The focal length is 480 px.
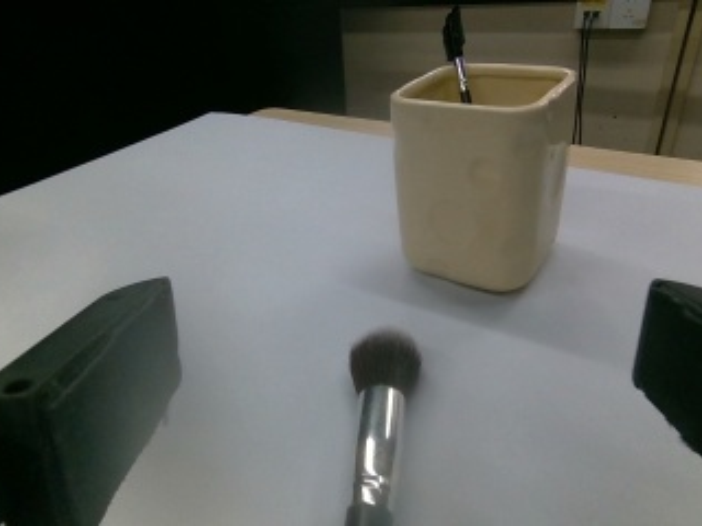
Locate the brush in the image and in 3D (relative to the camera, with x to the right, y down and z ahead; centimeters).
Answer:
[380,421], at (1.2, 6.4, 19.1)

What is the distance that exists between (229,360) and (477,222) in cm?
15.0

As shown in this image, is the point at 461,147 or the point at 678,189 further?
the point at 678,189

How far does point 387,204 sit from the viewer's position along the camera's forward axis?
1.244 feet

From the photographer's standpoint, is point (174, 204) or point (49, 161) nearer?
point (174, 204)

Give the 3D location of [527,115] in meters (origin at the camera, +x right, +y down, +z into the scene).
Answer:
(0.078, -0.066, 0.209)

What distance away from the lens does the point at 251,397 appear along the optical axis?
23.3 centimetres

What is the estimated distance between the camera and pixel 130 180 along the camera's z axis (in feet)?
1.623

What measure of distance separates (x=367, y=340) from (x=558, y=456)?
0.300ft

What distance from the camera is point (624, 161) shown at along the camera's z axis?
442mm

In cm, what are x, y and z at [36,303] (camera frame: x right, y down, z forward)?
(-21.4, 2.8, 32.6)

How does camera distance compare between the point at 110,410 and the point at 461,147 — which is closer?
the point at 110,410

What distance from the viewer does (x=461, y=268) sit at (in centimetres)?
27.0

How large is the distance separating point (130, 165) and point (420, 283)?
396mm

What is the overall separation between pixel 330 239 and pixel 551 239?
14.9 cm

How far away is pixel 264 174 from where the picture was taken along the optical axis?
46.4 cm

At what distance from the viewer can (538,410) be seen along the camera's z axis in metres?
0.205

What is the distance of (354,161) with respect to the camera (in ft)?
1.524

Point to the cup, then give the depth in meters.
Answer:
(479,174), 0.231 meters
